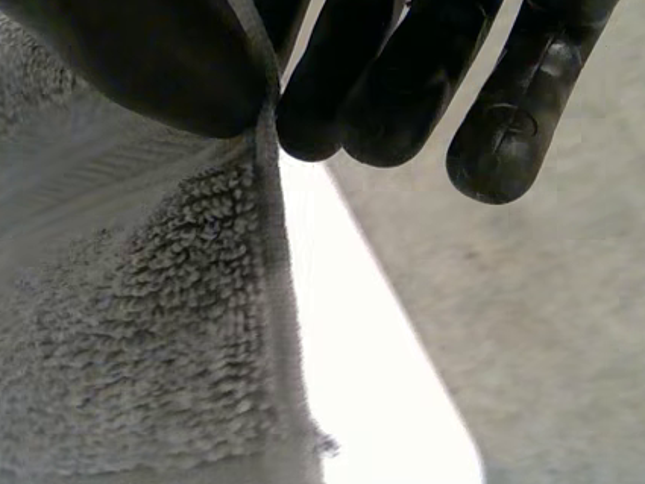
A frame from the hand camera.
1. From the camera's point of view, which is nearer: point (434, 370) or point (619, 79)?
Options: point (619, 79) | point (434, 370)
point (619, 79)
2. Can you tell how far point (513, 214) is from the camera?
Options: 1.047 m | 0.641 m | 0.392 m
0.641 m
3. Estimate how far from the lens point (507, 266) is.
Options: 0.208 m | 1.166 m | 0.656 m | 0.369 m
0.656 m
